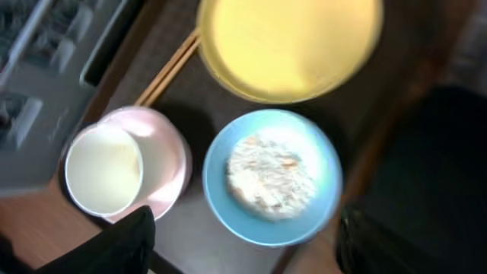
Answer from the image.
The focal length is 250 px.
Operator: Which item is narrower across in real life, the white cup or the blue bowl at column 286, row 232?
Robot: white cup
Operator: Compared to the blue bowl at column 286, row 232, is the white cup more to the left or to the right in this photo?
Robot: left
Operator: On screen, must the white cup move down or up to reach the blue bowl at column 286, row 232?
Robot: down
